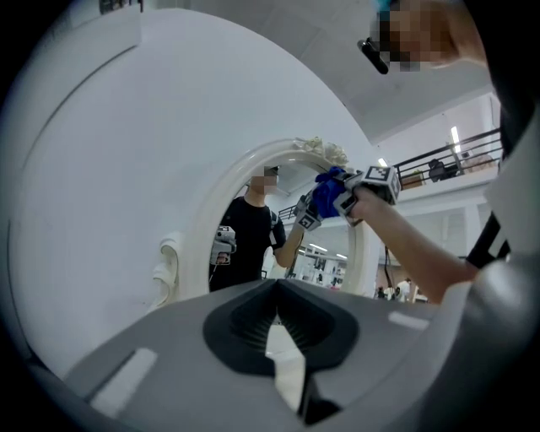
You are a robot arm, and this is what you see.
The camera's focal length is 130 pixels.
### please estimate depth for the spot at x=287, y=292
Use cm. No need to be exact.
9 centimetres

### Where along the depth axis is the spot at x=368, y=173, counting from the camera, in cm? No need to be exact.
25 centimetres

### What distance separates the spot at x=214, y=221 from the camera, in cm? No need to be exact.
22 centimetres

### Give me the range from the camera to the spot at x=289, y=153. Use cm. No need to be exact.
31 centimetres

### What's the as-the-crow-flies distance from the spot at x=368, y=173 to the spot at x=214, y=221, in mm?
344 millimetres

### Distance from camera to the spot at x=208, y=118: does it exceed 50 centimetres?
no

